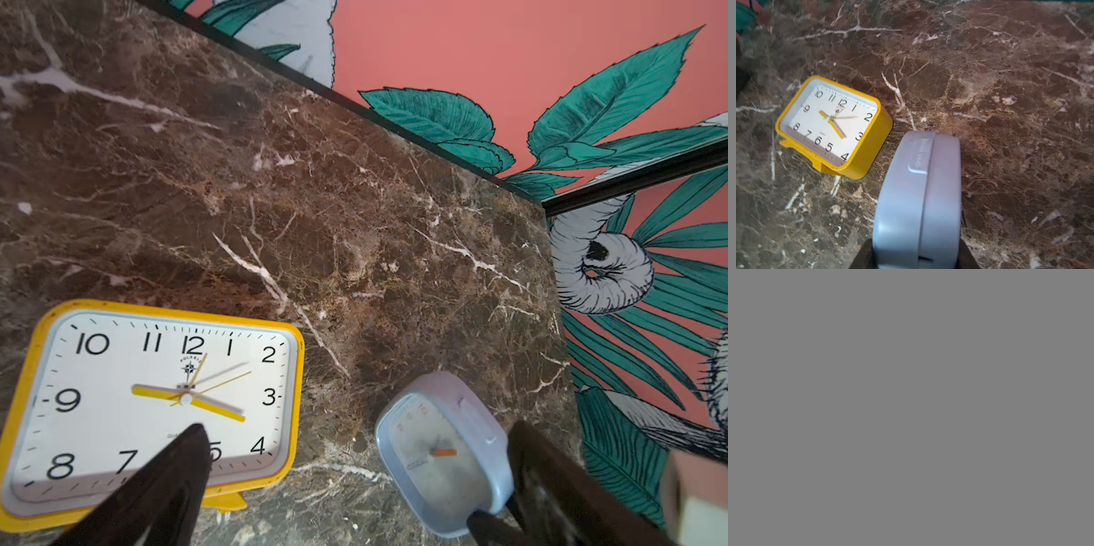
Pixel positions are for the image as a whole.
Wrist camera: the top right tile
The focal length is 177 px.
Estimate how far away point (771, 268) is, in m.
0.224
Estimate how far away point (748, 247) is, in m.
0.242
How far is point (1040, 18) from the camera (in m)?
0.256
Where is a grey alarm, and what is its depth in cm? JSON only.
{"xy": [915, 215], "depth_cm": 7.4}
